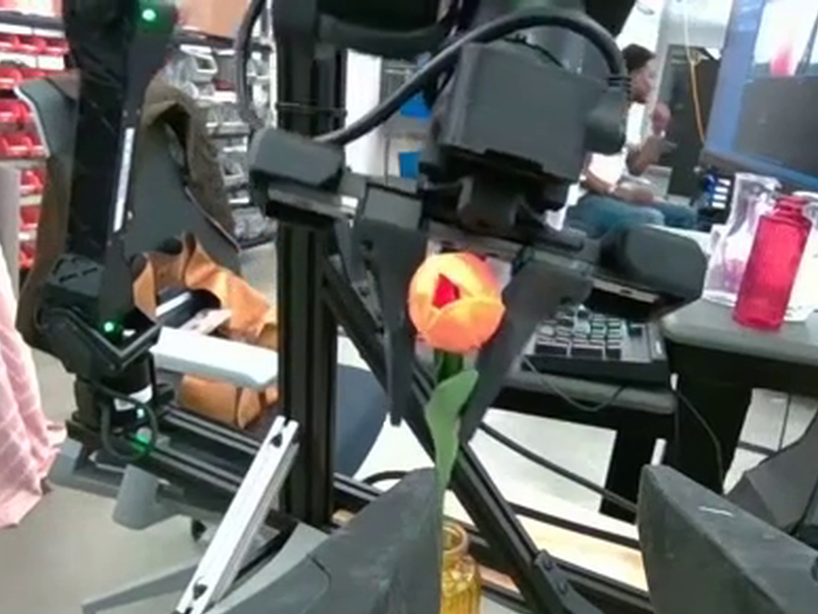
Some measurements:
**Question:** The yellow vase: how do the jaws need to move on all three axes to get there? Use a full sentence.
**Answer:** The move that takes the tool tip to the yellow vase, in its own frame, is 0.020 m to the left, 0.199 m down and 0.247 m forward.

